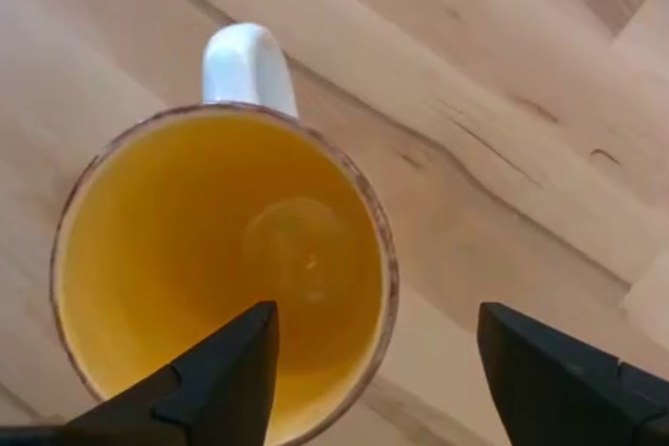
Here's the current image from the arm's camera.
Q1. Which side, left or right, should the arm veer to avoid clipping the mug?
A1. right

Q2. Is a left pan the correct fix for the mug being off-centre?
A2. yes

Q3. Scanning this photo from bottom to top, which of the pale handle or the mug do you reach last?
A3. the pale handle

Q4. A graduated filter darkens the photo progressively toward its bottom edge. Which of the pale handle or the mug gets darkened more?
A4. the mug

